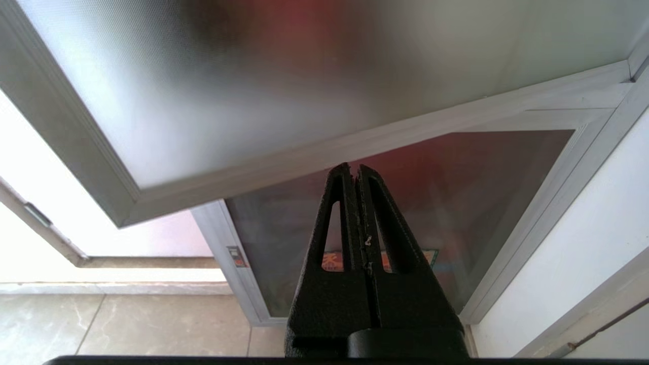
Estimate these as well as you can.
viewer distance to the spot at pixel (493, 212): 59.3 centimeters.
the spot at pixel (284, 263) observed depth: 74.8 centimeters.
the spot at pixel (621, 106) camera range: 42.6 centimeters.
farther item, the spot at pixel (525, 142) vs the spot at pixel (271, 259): The spot at pixel (271, 259).
